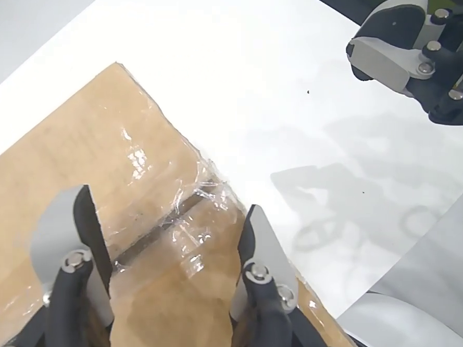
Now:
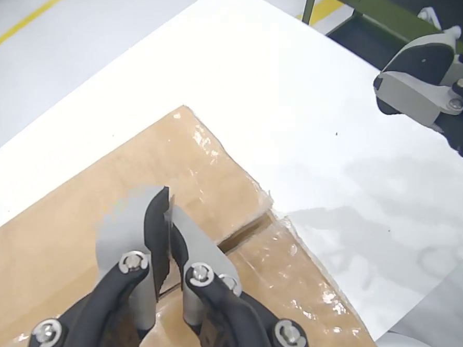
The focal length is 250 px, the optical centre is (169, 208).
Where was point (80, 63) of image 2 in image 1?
[44, 35]
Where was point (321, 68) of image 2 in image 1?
[290, 21]
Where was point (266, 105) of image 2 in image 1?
[233, 65]
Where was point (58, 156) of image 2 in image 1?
[13, 135]
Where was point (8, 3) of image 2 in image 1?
out of view
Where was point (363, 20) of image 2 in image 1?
out of view
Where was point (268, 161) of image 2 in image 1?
[237, 125]
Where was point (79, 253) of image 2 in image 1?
[14, 239]
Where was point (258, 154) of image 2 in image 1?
[225, 118]
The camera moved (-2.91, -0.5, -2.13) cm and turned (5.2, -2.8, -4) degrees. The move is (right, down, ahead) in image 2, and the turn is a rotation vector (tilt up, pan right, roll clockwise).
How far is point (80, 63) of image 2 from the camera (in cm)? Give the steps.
Match in image 1: (44, 35)
Lens distortion: too large to triangulate
Depth: about 145.8 cm
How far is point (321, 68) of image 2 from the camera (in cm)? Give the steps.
Match in image 1: (290, 21)
Lens distortion: too large to triangulate
Depth: about 37.8 cm
